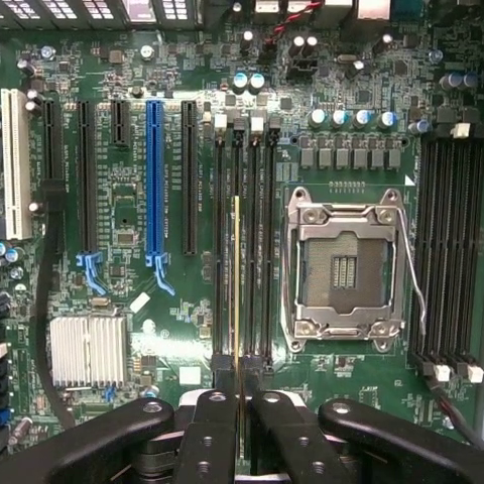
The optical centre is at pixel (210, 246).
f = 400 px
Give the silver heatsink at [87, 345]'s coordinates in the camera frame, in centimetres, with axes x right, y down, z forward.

(-7.6, 6.1, 24.5)

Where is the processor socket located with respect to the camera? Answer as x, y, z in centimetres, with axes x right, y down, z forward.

(8.1, 0.5, 24.2)

